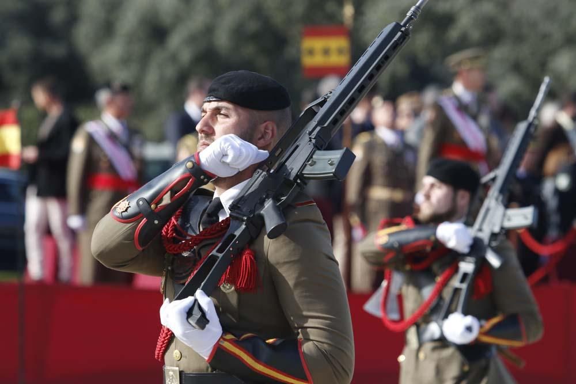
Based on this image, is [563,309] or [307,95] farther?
[307,95]

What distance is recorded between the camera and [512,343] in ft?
31.2

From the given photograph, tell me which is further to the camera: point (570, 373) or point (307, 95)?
point (307, 95)

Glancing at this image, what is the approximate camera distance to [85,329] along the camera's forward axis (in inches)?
513

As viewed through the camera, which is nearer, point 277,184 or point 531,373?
point 277,184

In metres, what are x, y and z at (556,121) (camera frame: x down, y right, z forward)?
(-0.72, 2.75, 20.98)

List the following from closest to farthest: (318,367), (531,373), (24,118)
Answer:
1. (318,367)
2. (531,373)
3. (24,118)

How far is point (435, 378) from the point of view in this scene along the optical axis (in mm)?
9531

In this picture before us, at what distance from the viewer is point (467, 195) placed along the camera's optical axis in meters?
10.2

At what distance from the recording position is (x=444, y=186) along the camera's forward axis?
1009cm

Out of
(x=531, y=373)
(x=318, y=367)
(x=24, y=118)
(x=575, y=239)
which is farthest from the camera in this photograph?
(x=24, y=118)

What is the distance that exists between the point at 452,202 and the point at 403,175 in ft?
28.4

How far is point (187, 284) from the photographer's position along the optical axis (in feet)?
19.2

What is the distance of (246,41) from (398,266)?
31.8 metres

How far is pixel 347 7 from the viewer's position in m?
21.5

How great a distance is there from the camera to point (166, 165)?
26.1 metres

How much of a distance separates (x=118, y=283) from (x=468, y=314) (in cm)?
771

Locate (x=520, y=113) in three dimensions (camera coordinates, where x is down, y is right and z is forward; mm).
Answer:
(-1387, 4085, 36062)

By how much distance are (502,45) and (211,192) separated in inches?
1043

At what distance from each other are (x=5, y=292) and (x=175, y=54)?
105 feet

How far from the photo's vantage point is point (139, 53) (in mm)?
46031

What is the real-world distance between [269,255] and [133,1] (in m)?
39.6

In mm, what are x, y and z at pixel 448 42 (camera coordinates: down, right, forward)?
(-2383, 2553, 32656)
